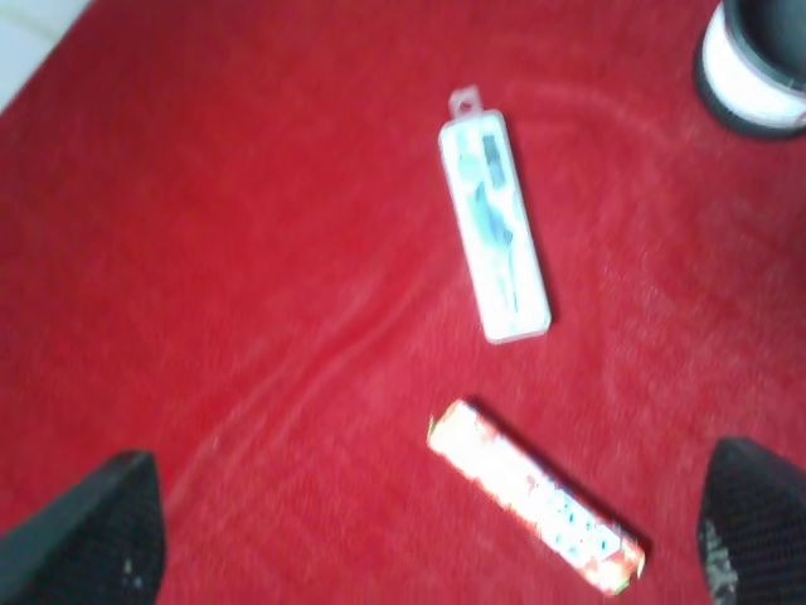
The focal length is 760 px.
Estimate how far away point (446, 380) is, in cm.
44.1
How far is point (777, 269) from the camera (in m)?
0.411
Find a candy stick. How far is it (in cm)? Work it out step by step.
Pixel: (535, 498)
Opposite edges: (440, 416), (636, 577)
Apparent size = √((636 - 440)² + (577 - 416)²) = 254 px
True size ≈ 13.3 cm
Distance from the camera = focal length × true size / apparent size = 760 × 13.3 / 254 = 39.8 cm
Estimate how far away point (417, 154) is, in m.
0.446
